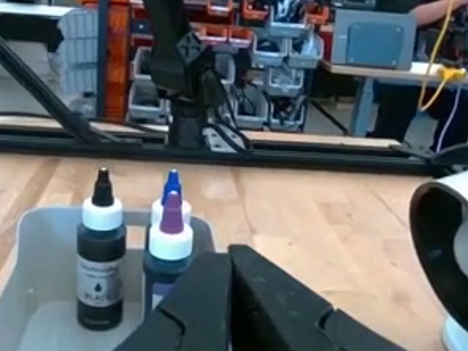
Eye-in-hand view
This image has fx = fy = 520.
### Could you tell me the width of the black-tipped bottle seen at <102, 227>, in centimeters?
Something like 3.1 centimeters.

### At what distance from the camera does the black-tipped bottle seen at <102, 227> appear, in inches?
It's about 13.7 inches away.

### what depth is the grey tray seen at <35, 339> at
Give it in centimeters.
I'd estimate 36.2 centimeters.

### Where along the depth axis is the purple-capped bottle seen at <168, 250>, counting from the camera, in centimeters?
Depth: 31.6 centimeters.

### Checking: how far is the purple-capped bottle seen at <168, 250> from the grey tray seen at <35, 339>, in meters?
They're about 0.126 meters apart.

